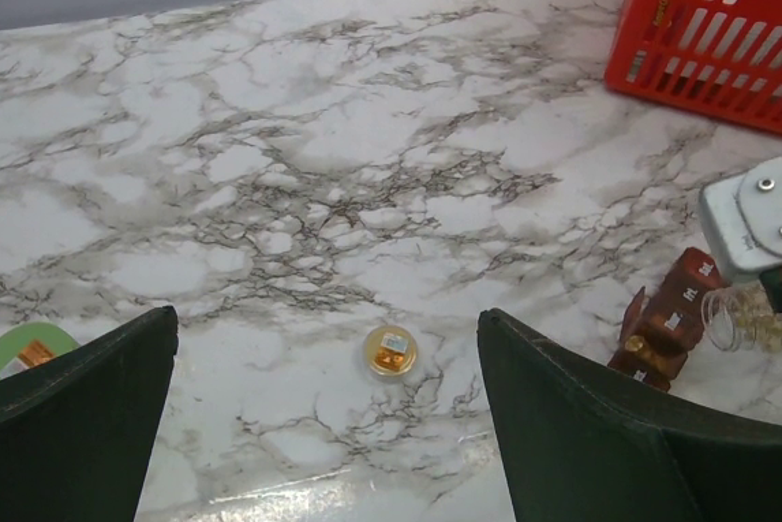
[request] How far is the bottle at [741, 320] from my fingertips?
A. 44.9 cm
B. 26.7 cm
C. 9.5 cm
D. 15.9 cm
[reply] B
